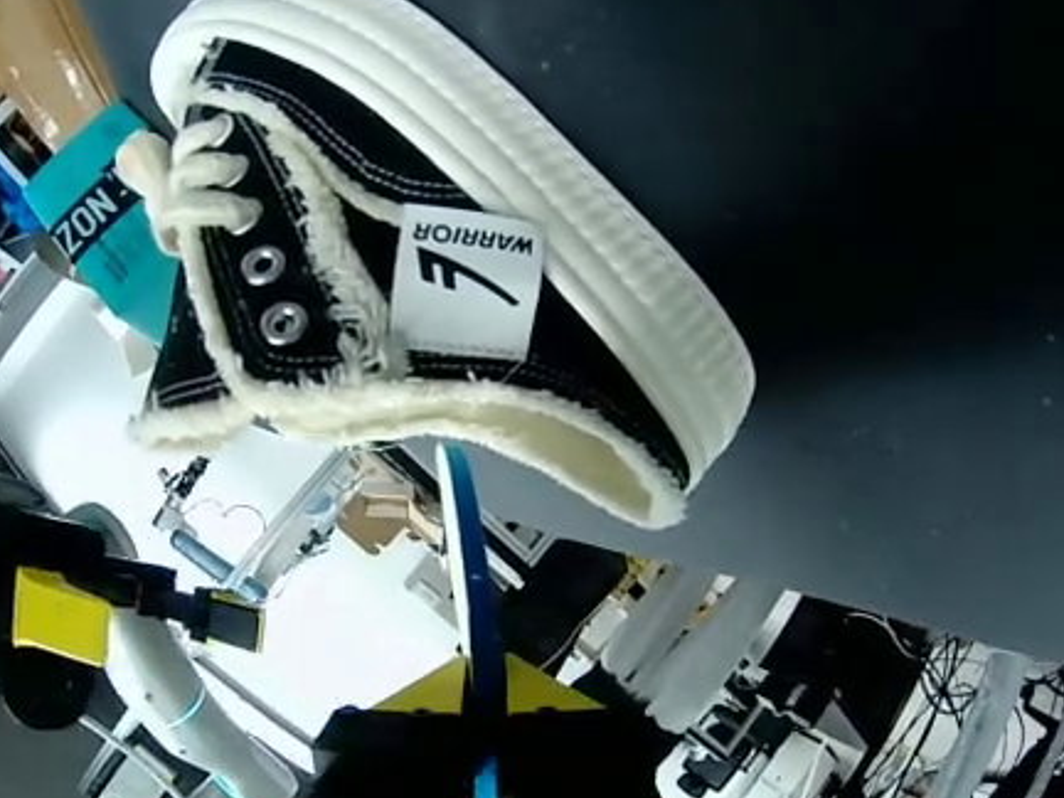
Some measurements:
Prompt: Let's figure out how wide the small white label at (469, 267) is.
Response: 3.4 cm.

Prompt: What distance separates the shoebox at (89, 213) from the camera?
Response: 34.3 cm.

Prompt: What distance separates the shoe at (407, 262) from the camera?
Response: 11.4 cm.

